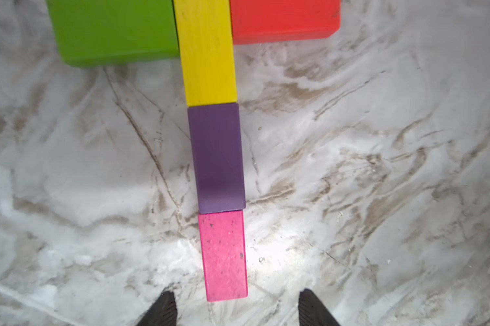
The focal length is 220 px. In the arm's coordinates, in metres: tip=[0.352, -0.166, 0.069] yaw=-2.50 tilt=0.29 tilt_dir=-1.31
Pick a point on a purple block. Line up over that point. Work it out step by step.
Purple block: pixel (218, 157)
Where the gripper would land: (229, 242)
Offset right in the picture ≈ -0.006 m
Offset up in the picture ≈ 0.052 m
Picture right, in the arm's axes = (cos(yaw), sin(yaw)) = (cos(-2.50), sin(-2.50)) = (-0.801, -0.598)
Picture up, in the arm's axes = (-sin(yaw), cos(yaw)) = (0.598, -0.801)
Move = offset right × picture right + offset up × picture up = -0.006 × (-0.801, -0.598) + 0.052 × (0.598, -0.801) = (0.036, -0.038) m
New position = tip + move = (0.352, -0.166) + (0.036, -0.038) = (0.388, -0.204) m
Distance to move = √(0.036² + (-0.038)²) = 0.052 m
Lined up to begin with (within 0.02 m)? 0.052 ≥ 0.02, so no
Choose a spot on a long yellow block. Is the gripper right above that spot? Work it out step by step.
Long yellow block: pixel (204, 38)
Where the gripper would land: (229, 242)
Offset right in the picture ≈ -0.013 m
Offset up in the picture ≈ 0.113 m
Picture right, in the arm's axes = (cos(yaw), sin(yaw)) = (cos(-2.50), sin(-2.50)) = (-0.801, -0.598)
Picture up, in the arm's axes = (-sin(yaw), cos(yaw)) = (0.598, -0.801)
Move = offset right × picture right + offset up × picture up = -0.013 × (-0.801, -0.598) + 0.113 × (0.598, -0.801) = (0.078, -0.083) m
New position = tip + move = (0.352, -0.166) + (0.078, -0.083) = (0.430, -0.249) m
Distance to move = √(0.078² + (-0.083)²) = 0.114 m
Lined up (within 0.02 m)? 0.114 ≥ 0.02, so no
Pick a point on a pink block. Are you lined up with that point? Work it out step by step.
Pink block: pixel (224, 255)
Where the gripper would land: (229, 242)
Offset right in the picture ≈ -0.004 m
Offset up in the picture ≈ -0.008 m
Picture right, in the arm's axes = (cos(yaw), sin(yaw)) = (cos(-2.50), sin(-2.50)) = (-0.801, -0.598)
Picture up, in the arm's axes = (-sin(yaw), cos(yaw)) = (0.598, -0.801)
Move = offset right × picture right + offset up × picture up = -0.004 × (-0.801, -0.598) + (-0.008) × (0.598, -0.801) = (-0.002, 0.009) m
New position = tip + move = (0.352, -0.166) + (-0.002, 0.009) = (0.350, -0.157) m
Distance to move = √((-0.002)² + 0.009²) = 0.009 m
Lined up (within 0.02 m)? 0.009 < 0.02, so yes
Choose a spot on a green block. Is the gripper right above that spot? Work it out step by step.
Green block: pixel (114, 24)
Where the gripper would land: (229, 242)
Offset right in the picture ≈ -0.058 m
Offset up in the picture ≈ 0.118 m
Picture right, in the arm's axes = (cos(yaw), sin(yaw)) = (cos(-2.50), sin(-2.50)) = (-0.801, -0.598)
Picture up, in the arm's axes = (-sin(yaw), cos(yaw)) = (0.598, -0.801)
Move = offset right × picture right + offset up × picture up = -0.058 × (-0.801, -0.598) + 0.118 × (0.598, -0.801) = (0.117, -0.060) m
New position = tip + move = (0.352, -0.166) + (0.117, -0.060) = (0.469, -0.226) m
Distance to move = √(0.117² + (-0.060)²) = 0.131 m
Lined up (within 0.02 m)? 0.131 ≥ 0.02, so no
